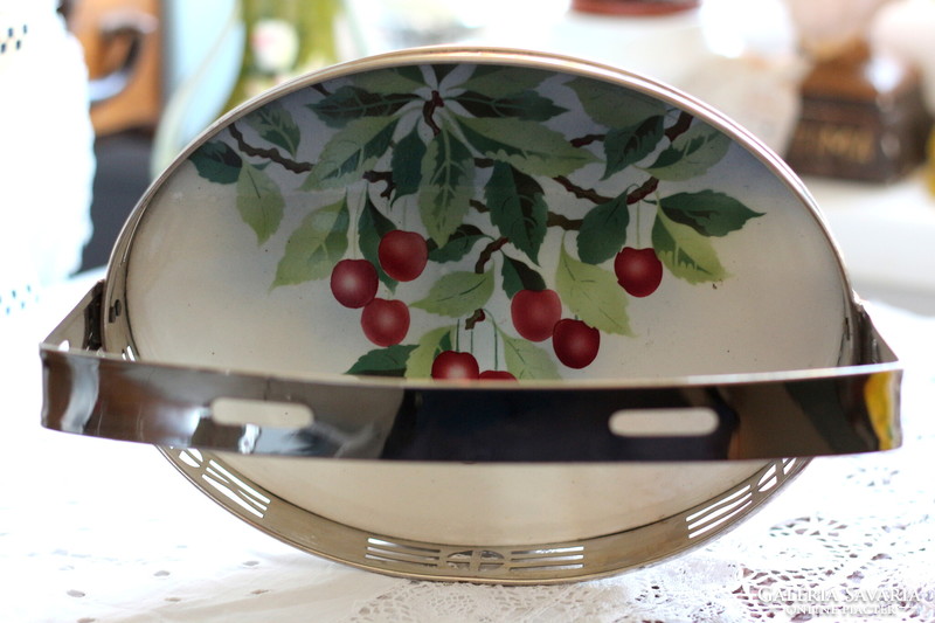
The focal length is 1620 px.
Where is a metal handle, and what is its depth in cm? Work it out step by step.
Location: (468, 413)
Edges: (47, 401), (894, 424)
Span in the image = sqrt((894 - 47)^2 + (424 - 401)^2) = 847 px
Physical span: about 32.7 cm
Distance = focal length * physical span / span in the image = 1620 * 32.7 / 847 = 62.5 cm
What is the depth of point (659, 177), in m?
0.715
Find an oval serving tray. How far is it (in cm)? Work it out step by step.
Location: (469, 276)
Edges: (77, 311), (890, 352)
Span in the image = sqrt((890 - 77)^2 + (352 - 311)^2) = 814 px
Physical span: about 36.4 cm
Distance = focal length * physical span / span in the image = 1620 * 36.4 / 814 = 72.4 cm
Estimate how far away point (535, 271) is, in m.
0.747
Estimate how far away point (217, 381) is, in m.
0.623
